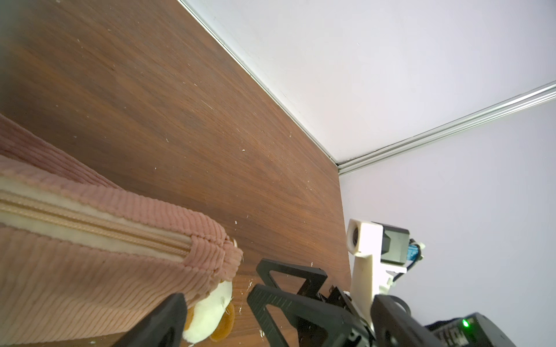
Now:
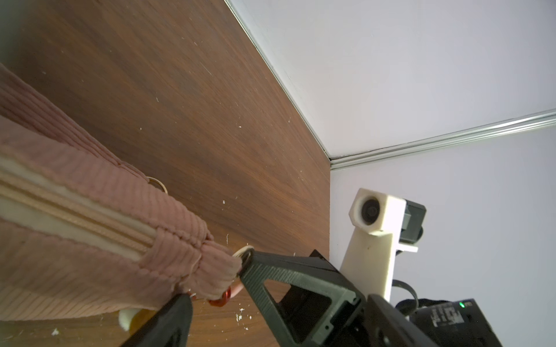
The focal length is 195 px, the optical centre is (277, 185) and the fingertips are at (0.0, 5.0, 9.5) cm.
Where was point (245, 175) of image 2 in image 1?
[253, 194]
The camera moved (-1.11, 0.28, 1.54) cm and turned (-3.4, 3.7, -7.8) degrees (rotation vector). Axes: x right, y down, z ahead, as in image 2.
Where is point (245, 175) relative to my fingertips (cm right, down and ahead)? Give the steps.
Same point in image 1: (253, 194)
Lens distortion: small
With the camera's turn undone = (253, 194) rotated by (3.4, -3.7, 7.8) degrees = (240, 178)
Disparity in x = 240 - 245 = -5 px, too small to triangulate
Depth ≈ 34.5 cm
Right of the camera ≈ -5.8 cm
Down from the camera ≈ -1.6 cm
Offset = (right, down, depth) - fingertips = (-5.8, -1.6, 34.5) - (0.0, 5.0, 9.5) = (-5.8, -6.6, 25.0) cm
Between the fingers? no
